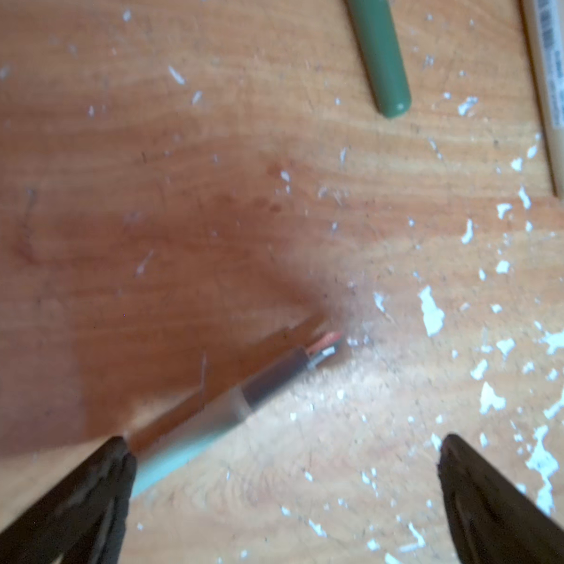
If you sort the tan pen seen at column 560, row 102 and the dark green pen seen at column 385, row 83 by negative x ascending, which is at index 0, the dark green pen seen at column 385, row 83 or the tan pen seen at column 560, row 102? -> the tan pen
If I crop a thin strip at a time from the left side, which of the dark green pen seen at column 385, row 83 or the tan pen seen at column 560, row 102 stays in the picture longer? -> the tan pen
